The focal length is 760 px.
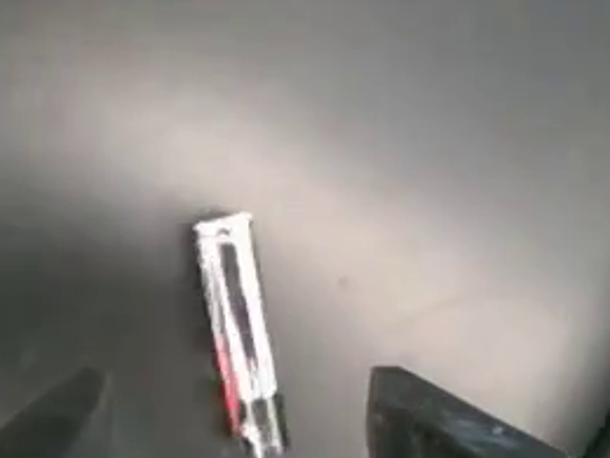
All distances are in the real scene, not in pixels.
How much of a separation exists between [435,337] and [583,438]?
4.3cm

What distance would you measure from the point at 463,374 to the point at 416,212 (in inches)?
1.33

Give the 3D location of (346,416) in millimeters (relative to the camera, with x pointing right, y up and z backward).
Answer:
(7, -35, -146)

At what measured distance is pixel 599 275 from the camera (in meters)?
0.166

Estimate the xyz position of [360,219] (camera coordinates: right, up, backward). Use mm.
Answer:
(9, 2, -143)

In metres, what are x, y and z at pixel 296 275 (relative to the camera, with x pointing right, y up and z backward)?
(-0.002, -0.009, -0.139)

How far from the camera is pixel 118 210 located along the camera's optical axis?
0.408 feet

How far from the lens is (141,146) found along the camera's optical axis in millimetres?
125

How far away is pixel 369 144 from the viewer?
0.468 ft

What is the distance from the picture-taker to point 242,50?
131 mm

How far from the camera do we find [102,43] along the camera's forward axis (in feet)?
0.398

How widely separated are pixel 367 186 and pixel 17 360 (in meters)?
0.069

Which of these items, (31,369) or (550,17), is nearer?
(31,369)

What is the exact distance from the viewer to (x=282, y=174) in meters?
0.136

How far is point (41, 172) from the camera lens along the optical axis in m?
0.119

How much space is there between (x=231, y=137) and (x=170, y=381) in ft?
0.144

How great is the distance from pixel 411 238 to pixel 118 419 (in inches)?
2.50

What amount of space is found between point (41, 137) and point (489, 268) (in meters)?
0.089

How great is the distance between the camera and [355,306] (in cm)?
14.4
